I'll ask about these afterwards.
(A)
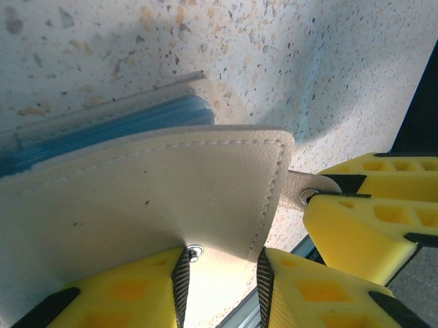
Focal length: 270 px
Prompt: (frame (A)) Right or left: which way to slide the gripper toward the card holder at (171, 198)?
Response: left

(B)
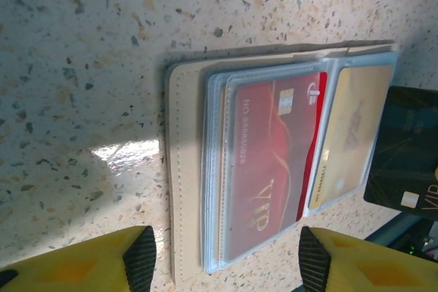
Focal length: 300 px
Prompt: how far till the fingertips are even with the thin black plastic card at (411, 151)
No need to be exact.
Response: 10 centimetres

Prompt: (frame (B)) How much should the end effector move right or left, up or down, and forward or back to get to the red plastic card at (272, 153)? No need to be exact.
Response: 2 centimetres right, 1 centimetre up, 5 centimetres forward

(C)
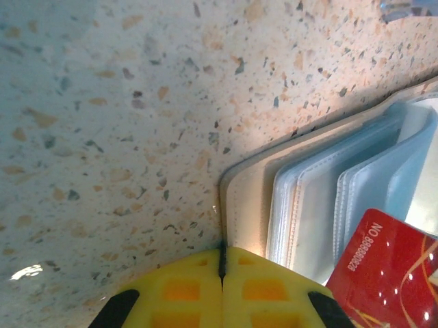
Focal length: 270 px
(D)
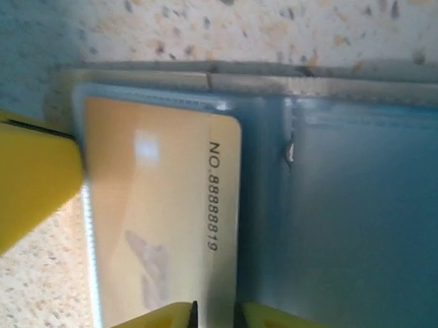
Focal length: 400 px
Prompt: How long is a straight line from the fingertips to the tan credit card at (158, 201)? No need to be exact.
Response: 3 centimetres

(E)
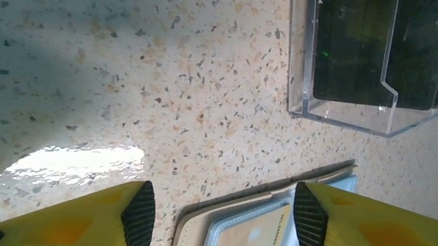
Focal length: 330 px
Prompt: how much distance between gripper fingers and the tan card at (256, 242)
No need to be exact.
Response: 11 centimetres

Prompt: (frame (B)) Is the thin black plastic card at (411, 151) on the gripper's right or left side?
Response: right

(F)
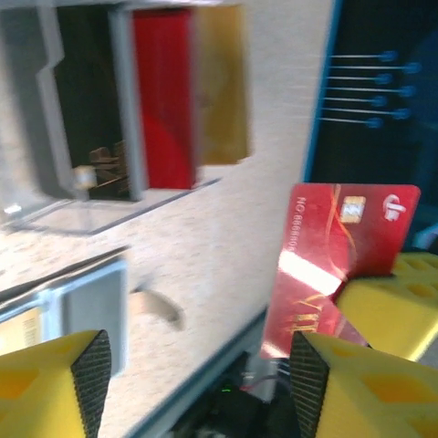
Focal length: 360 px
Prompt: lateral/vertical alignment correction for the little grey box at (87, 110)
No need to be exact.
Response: 5 centimetres left, 4 centimetres up

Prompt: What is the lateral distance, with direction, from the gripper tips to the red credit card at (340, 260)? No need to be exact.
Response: 6 centimetres right

